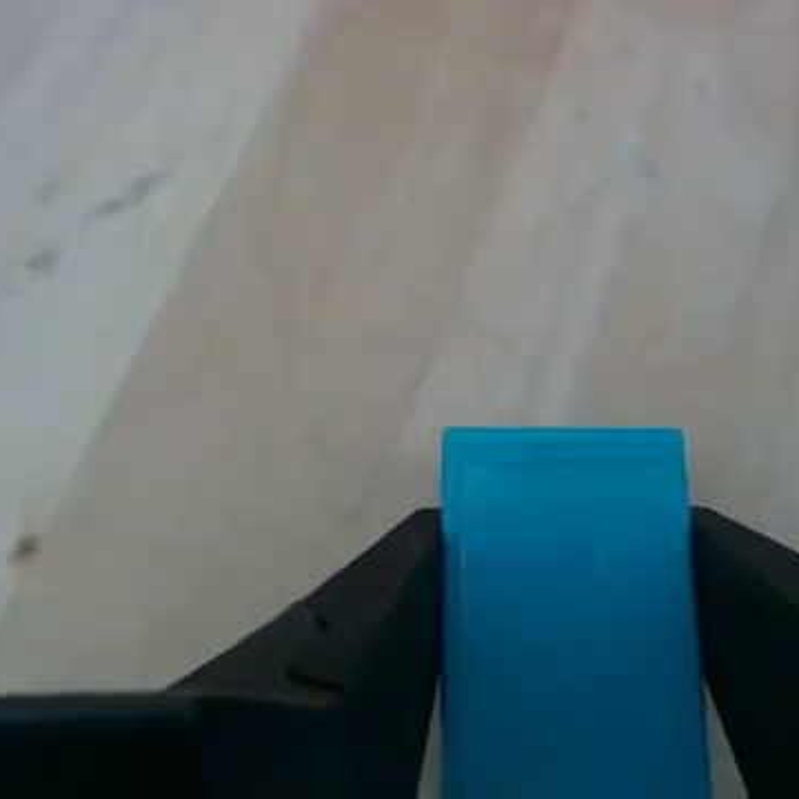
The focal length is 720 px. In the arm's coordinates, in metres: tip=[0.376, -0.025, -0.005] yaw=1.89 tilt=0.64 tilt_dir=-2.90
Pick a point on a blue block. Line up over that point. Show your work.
Blue block: at (571, 684)
Spot straight below the gripper: (558, 532)
Error right in the picture ≈ -0.001 m
Error up in the picture ≈ -0.021 m
Picture right, in the arm's axes = (cos(yaw), sin(yaw)) = (cos(1.89), sin(1.89)) = (-0.314, 0.949)
Picture up, in the arm's axes = (-sin(yaw), cos(yaw)) = (-0.949, -0.314)
Move = error right · picture right + error up · picture up = -0.001 · (-0.314, 0.949) + (-0.021) · (-0.949, -0.314) = (0.020, 0.006) m
New position = tip + move = (0.376, -0.025) + (0.020, 0.006) = (0.396, -0.019) m
Distance to move = √(0.020² + 0.006²) = 0.021 m
Lined up to begin with (within 0.02 m)? 0.021 ≥ 0.02, so no
